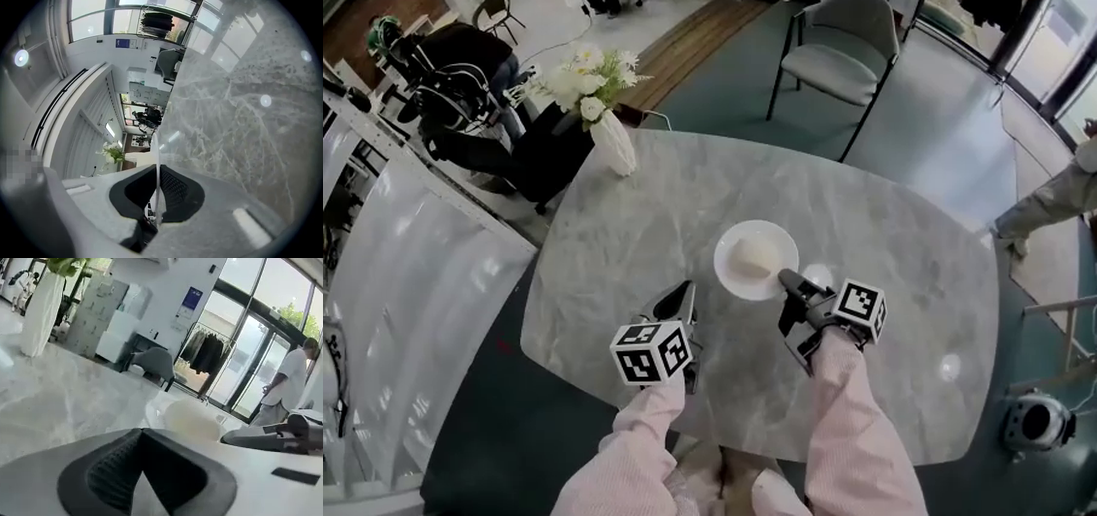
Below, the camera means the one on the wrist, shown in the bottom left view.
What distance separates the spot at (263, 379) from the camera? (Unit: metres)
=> About 3.446 metres.
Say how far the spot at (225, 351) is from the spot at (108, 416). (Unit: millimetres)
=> Somewhere around 3493 millimetres.
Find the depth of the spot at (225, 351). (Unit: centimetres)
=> Around 326.5 centimetres.
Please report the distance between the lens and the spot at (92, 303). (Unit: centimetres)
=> It's roughly 246.9 centimetres from the lens.
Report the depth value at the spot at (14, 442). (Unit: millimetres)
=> 125 millimetres, roughly.
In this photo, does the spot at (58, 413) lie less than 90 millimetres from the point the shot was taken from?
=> no
